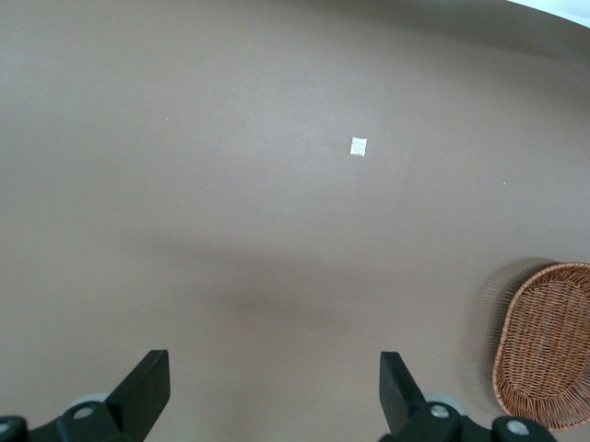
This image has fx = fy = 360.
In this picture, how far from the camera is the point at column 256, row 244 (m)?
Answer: Roughly 0.602 metres from the viewpoint.
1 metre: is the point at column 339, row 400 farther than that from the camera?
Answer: no
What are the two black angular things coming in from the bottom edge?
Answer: The gripper's fingers
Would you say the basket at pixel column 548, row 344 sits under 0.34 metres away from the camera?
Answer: no
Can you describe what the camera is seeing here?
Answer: The view looks onto a mostly bare, smooth greyish-beige surface with a small white square on it. A brown woven basket is partly cut off at the right edge. Two black gripper fingers reach in from the bottom.
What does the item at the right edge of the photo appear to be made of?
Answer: Woven wicker or a similar material
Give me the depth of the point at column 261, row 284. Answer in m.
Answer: Looks like 0.611 metres.
